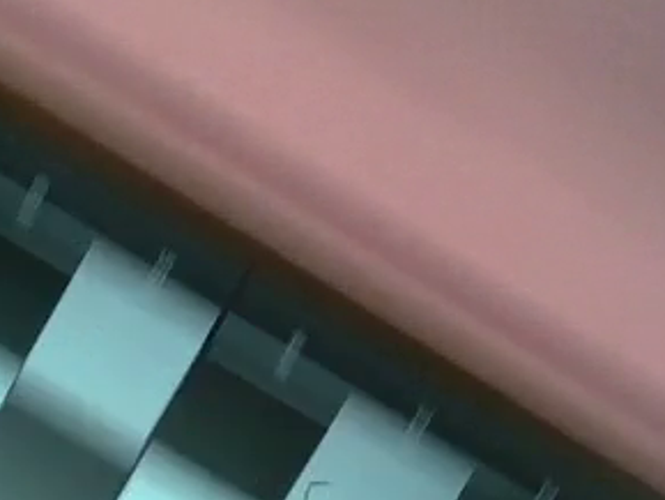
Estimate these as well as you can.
Range to pixel x=14, y=197 in cm? Answer: About 19 cm
Estimate depth: pixel x=272, y=302. In cm, please. Answer: About 19 cm
How far back from the lens is the pink tray at x=440, y=91 in cm? Answer: About 20 cm
How far away from the viewer does pixel x=194, y=63 sit in cm? Answer: About 20 cm
What's the range from the camera to pixel x=604, y=236 in cm? Answer: About 21 cm
Find the depth of pixel x=622, y=33. In cm, please. Answer: About 20 cm
What is the depth value of pixel x=189, y=107 in cm? Answer: About 20 cm
